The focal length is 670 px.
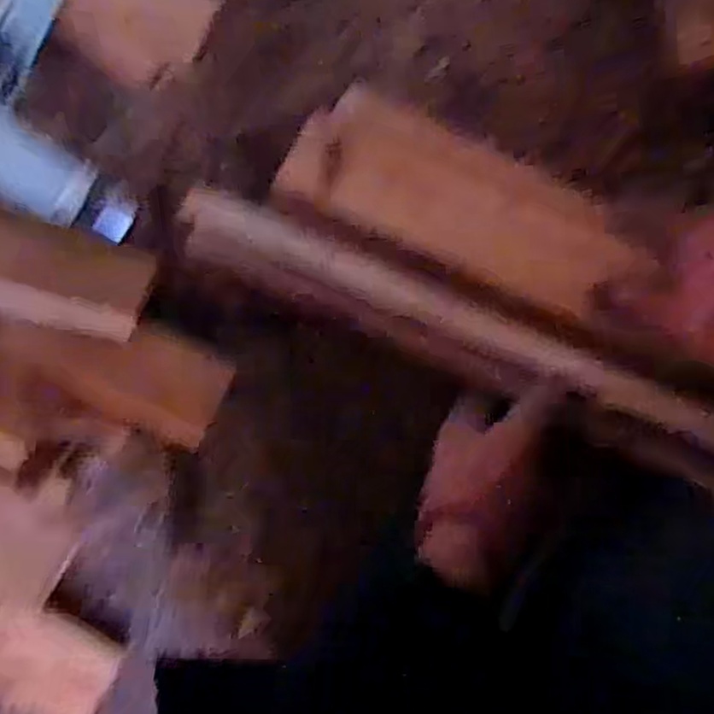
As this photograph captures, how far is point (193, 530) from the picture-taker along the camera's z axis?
1.843 feet

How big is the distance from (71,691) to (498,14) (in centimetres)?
67.8

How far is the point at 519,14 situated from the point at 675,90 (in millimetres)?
144

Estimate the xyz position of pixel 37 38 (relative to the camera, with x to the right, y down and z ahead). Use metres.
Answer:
(-0.230, -0.229, 0.480)

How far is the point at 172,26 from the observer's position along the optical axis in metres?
0.627

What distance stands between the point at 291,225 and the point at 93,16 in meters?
0.265

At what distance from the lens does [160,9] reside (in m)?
0.617

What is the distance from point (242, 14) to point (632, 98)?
0.352 metres

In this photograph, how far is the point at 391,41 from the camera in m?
0.607

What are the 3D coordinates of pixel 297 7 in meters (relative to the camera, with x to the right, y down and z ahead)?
(-0.055, -0.323, 0.616)

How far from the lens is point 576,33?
54.4 centimetres

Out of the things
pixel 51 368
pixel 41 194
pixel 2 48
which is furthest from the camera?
pixel 51 368

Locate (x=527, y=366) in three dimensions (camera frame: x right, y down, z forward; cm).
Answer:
(10.9, 0.6, 42.7)

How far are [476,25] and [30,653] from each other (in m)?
0.650

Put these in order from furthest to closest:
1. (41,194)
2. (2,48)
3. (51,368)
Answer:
(51,368)
(41,194)
(2,48)

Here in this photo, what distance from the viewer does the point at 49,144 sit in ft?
1.661

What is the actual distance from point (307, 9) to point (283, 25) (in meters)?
0.027

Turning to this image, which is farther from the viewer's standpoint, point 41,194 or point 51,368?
point 51,368

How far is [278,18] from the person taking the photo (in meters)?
0.614

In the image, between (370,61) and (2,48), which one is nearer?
(2,48)

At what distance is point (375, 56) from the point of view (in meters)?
0.611

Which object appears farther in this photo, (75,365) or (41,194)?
(75,365)

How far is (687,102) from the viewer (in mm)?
522
